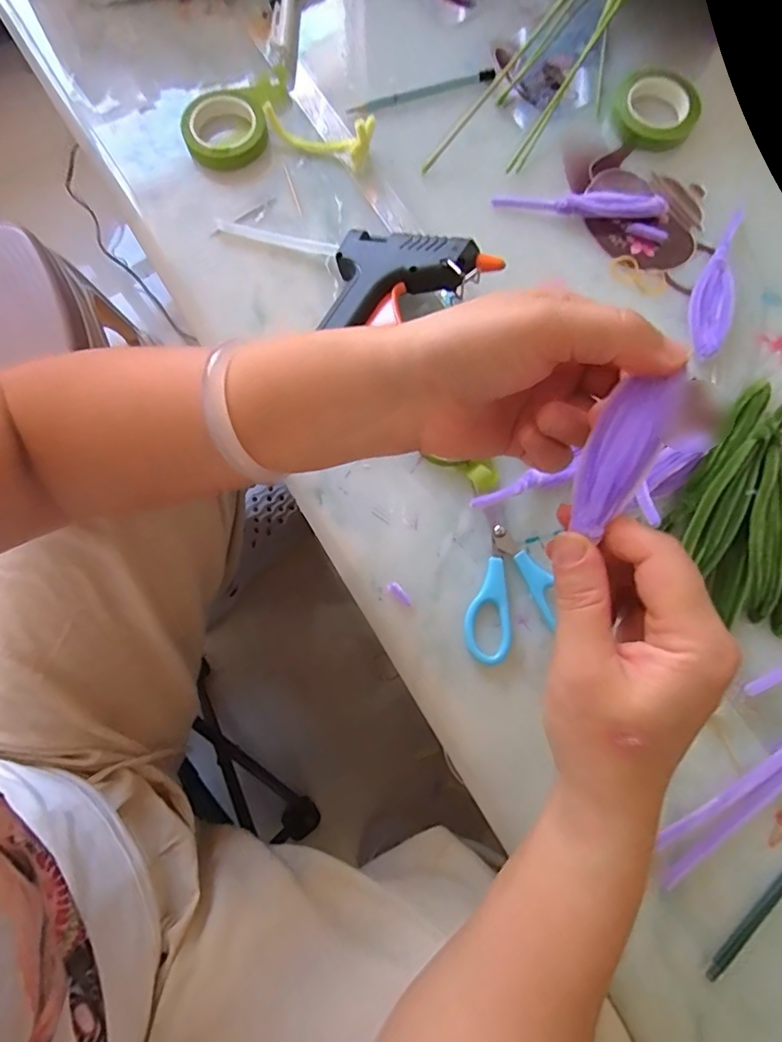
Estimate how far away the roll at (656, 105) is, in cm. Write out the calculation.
Edge pixels: (610, 109), (701, 109)
Actual size ≈ 7.3 cm
Apparent size = 701 − 610 = 91 px
Focal length ≈ 510 px
Distance = focal length × actual size ÷ apparent size = 510 × 7.3 ÷ 91 = 40.9 cm
